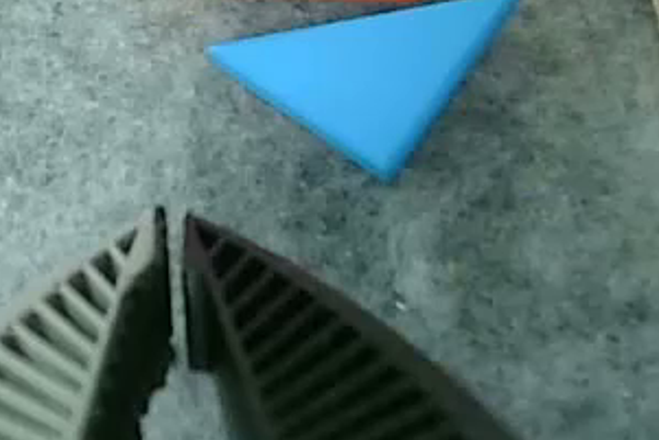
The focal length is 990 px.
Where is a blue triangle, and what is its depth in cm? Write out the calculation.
Position in the image: (368, 82)
Opposite edges: (362, 19), (392, 178)
Apparent size = √((392 - 362)² + (178 - 19)²) = 162 px
Physical size ≈ 2.4 cm
Distance from the camera = focal length × physical size / apparent size = 990 × 2.4 / 162 = 14.7 cm
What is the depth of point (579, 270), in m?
0.15
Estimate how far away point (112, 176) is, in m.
0.16
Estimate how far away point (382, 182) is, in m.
0.15
